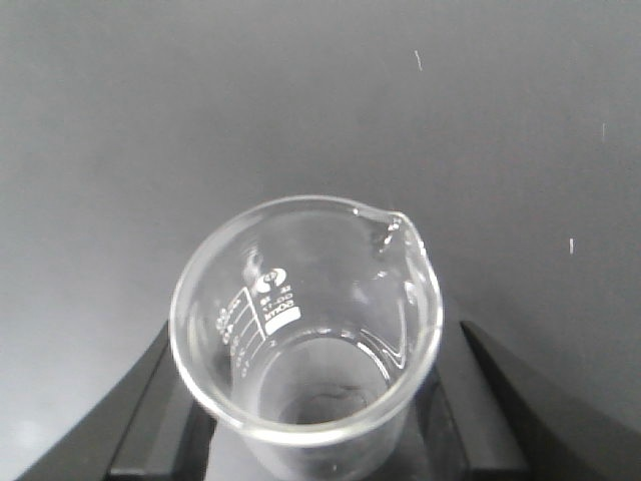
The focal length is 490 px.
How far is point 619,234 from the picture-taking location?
17.3 cm

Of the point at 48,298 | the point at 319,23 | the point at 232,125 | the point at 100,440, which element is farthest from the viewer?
the point at 319,23

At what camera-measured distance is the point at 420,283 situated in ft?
0.333

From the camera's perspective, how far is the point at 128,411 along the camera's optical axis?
0.262 feet

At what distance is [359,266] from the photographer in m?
0.121

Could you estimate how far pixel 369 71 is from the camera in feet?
0.714

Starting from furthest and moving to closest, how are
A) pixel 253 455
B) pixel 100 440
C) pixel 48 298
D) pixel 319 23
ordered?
pixel 319 23
pixel 48 298
pixel 253 455
pixel 100 440

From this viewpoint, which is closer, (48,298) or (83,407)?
(83,407)

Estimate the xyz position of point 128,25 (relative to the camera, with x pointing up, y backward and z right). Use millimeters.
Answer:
(97, -243, -92)

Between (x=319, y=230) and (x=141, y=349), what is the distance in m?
0.087

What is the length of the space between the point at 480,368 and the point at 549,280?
0.088 meters

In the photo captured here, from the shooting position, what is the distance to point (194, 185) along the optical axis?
7.75 inches

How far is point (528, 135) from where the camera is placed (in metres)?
0.195

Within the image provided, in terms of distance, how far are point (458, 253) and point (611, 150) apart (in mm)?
74

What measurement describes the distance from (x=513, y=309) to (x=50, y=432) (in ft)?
0.499

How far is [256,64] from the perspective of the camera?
0.737 feet

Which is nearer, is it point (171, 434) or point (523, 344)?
point (171, 434)

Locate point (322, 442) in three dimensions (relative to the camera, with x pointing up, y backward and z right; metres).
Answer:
(-0.035, -0.080, 0.001)

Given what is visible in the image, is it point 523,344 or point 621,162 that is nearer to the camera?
point 523,344

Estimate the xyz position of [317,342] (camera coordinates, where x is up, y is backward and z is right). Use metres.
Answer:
(-0.033, -0.140, 0.000)

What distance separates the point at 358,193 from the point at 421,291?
0.092 metres

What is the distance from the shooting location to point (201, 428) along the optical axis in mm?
86
